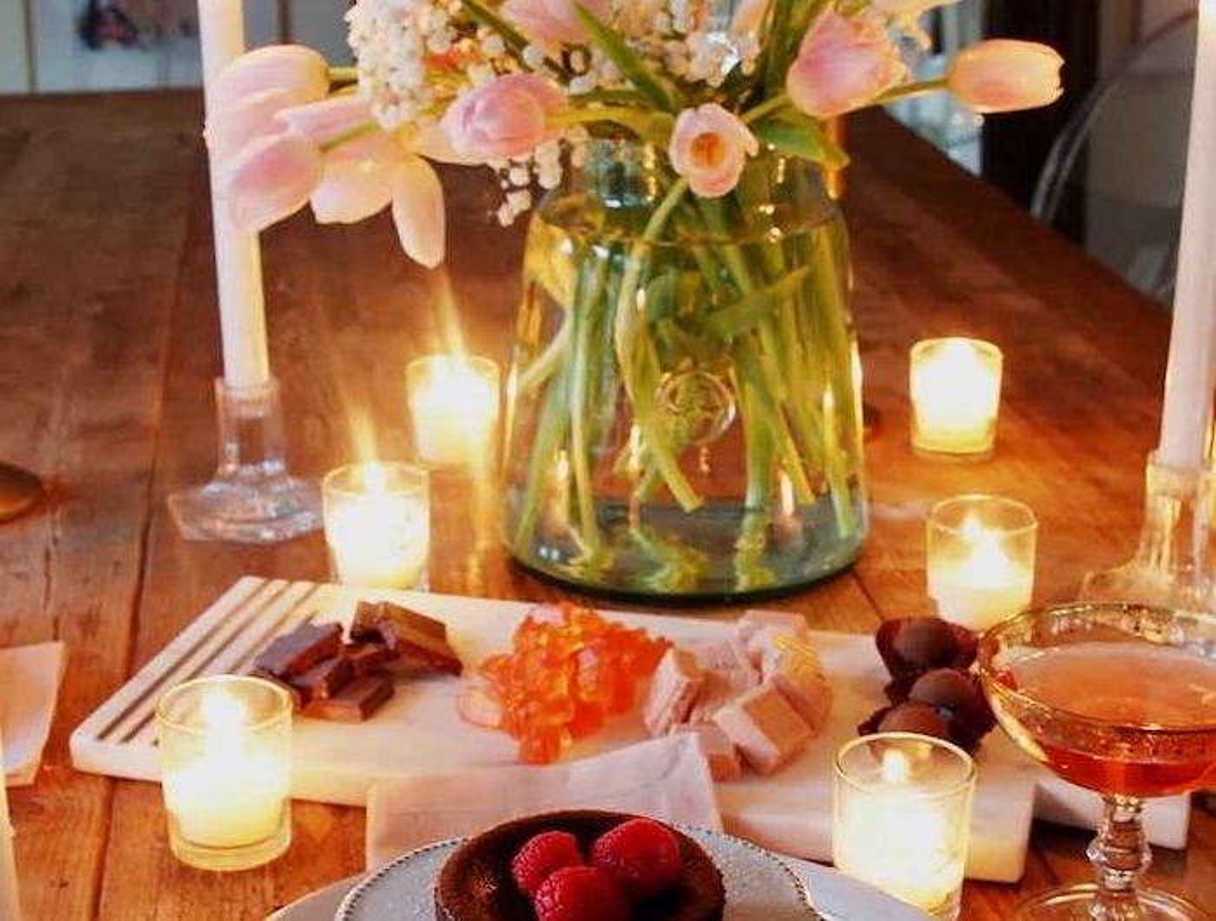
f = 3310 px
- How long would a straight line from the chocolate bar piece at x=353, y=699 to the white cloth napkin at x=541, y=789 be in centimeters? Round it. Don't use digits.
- Twelve centimetres.
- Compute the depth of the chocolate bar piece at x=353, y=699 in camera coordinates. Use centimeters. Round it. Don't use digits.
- One hundred forty-seven centimetres.
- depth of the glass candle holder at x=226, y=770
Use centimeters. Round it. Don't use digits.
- One hundred thirty-six centimetres.
